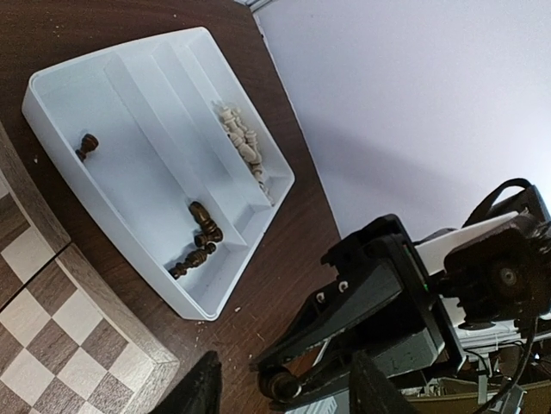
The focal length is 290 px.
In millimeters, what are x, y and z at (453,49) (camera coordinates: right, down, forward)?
(351, -342, 462)

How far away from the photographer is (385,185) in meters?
0.633

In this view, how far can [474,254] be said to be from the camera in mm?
95

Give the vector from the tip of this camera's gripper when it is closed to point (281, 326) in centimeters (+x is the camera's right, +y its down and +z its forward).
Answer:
(-0.4, 10.8, 31.0)

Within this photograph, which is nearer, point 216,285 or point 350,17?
point 216,285

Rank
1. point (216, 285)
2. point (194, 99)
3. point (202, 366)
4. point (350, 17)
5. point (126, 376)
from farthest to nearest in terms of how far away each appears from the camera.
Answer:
point (350, 17) → point (194, 99) → point (216, 285) → point (126, 376) → point (202, 366)

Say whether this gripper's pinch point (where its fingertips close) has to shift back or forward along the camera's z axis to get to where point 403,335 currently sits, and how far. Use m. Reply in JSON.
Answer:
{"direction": "forward", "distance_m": 0.034}

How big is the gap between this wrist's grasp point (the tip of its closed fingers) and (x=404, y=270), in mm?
79

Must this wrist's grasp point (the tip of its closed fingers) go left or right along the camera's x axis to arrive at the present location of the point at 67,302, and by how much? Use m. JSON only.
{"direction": "left", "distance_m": 0.156}

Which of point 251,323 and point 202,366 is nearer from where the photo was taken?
point 202,366

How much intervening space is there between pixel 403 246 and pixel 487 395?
2.838 feet

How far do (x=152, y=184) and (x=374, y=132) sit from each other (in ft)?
1.613

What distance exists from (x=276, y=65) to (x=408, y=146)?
1.202 ft

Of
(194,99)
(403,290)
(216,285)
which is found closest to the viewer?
(403,290)

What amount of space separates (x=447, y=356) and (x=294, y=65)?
0.662 metres

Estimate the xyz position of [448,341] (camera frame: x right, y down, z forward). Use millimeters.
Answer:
(91, 70, 132)

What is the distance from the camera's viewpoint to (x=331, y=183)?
68.1 cm

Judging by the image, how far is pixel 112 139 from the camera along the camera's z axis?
0.801 feet

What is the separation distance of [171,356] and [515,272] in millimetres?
255

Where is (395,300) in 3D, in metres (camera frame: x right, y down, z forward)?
(0.058, 0.044, 0.139)

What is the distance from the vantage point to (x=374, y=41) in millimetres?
531

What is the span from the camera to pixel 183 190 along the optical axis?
30.9 centimetres

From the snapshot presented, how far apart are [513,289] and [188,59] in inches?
16.80

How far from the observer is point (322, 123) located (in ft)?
2.131

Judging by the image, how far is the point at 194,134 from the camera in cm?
33.9

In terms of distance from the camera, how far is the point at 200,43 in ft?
1.143
